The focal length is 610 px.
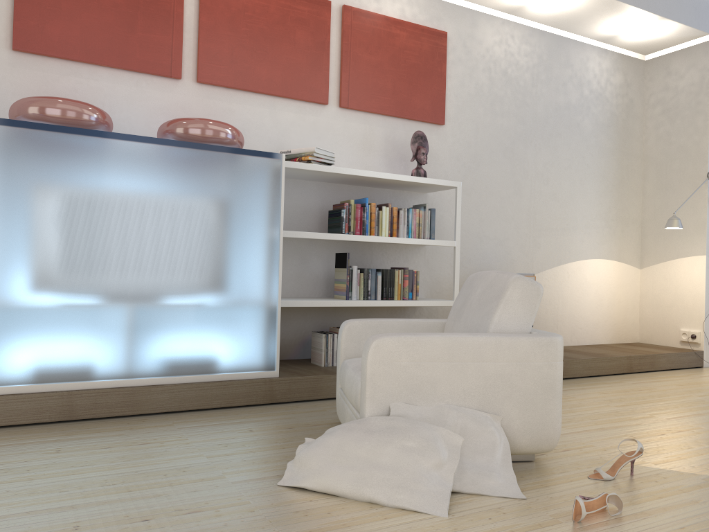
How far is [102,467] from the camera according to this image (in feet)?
8.28

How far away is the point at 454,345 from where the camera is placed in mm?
2588

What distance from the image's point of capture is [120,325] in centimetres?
337

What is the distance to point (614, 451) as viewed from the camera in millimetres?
2966

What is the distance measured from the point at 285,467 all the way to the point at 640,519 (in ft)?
4.49

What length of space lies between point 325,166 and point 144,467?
2.37 metres

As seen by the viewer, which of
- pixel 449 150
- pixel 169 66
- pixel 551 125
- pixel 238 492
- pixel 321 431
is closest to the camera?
pixel 238 492

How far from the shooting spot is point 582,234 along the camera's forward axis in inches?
241

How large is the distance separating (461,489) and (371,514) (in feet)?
1.36

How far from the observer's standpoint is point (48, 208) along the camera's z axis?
3.20m

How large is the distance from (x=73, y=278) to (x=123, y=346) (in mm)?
451

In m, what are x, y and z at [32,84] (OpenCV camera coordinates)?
(-1.97, -1.11, 3.76)

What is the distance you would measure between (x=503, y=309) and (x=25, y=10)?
10.9ft

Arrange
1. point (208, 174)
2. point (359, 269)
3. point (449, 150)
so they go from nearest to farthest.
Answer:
point (208, 174), point (359, 269), point (449, 150)

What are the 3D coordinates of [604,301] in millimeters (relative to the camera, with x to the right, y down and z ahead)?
(2556, 365, 6288)

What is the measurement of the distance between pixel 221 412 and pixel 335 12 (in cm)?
312

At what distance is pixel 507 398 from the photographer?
103 inches

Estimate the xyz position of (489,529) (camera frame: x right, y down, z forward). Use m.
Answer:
(0.45, 0.87, 2.02)

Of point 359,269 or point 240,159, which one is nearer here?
point 240,159

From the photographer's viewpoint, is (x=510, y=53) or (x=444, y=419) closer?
(x=444, y=419)

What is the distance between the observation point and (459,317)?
124 inches

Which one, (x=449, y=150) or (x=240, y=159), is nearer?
(x=240, y=159)

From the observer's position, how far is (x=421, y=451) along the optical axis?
2.30m
